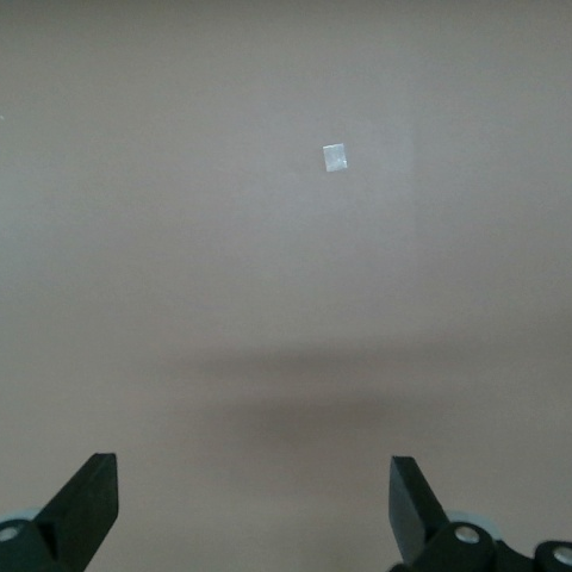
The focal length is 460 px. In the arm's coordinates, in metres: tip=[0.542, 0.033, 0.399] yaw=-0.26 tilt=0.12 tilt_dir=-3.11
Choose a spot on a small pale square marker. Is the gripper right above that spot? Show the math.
Small pale square marker: pixel (334, 151)
Where the gripper would land: (312, 301)
Error right in the image ≈ 0.028 m
Error up in the image ≈ 0.178 m
Image right, in the arm's axes = (cos(yaw), sin(yaw)) = (cos(-0.26), sin(-0.26)) = (0.966, -0.257)
Image up, in the arm's axes = (-sin(yaw), cos(yaw)) = (0.257, 0.966)
Move = error right * image right + error up * image up = 0.028 * (0.966, -0.257) + 0.178 * (0.257, 0.966) = (0.073, 0.165) m
New position = tip + move = (0.542, 0.033) + (0.073, 0.165) = (0.615, 0.198) m
Length of the move = sqrt(0.073^2 + 0.165^2) = 0.180 m
Lined up (within 0.02 m)? 0.180 >= 0.02, so no
